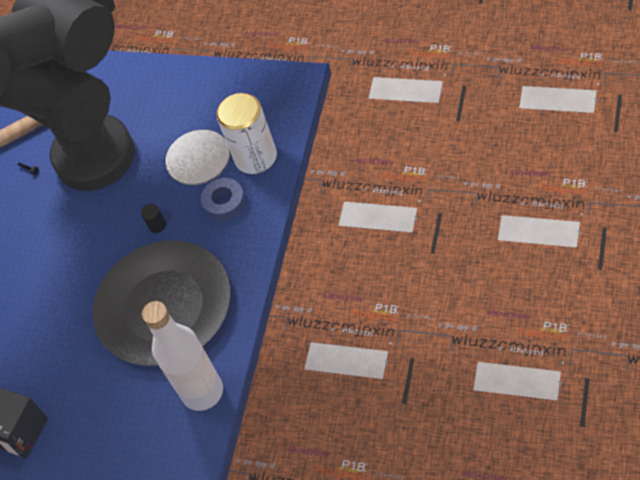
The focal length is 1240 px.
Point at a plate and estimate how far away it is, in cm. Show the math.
Pixel: (167, 282)
Endpoints: (95, 328), (226, 274)
Apparent size = sqrt((226 - 95)**2 + (328 - 274)**2) = 142 px
True size ~ 20.2 cm
Distance = focal length * true size / apparent size = 1240 * 20.2 / 142 = 176.4 cm
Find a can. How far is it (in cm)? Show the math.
Pixel: (246, 133)
Endpoints: (226, 141), (267, 125)
Apparent size = sqrt((267 - 226)**2 + (141 - 125)**2) = 44 px
True size ~ 6.4 cm
Distance = focal length * true size / apparent size = 1240 * 6.4 / 44 = 180.4 cm
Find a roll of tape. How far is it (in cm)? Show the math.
Pixel: (226, 208)
Endpoints: (204, 208), (241, 190)
Apparent size = sqrt((241 - 204)**2 + (208 - 190)**2) = 41 px
True size ~ 6.2 cm
Distance = focal length * true size / apparent size = 1240 * 6.2 / 41 = 187.5 cm
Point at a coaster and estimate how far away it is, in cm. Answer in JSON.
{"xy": [197, 157], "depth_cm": 191.7}
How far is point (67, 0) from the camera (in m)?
1.712
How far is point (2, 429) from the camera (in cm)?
165.2
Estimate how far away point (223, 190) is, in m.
1.869
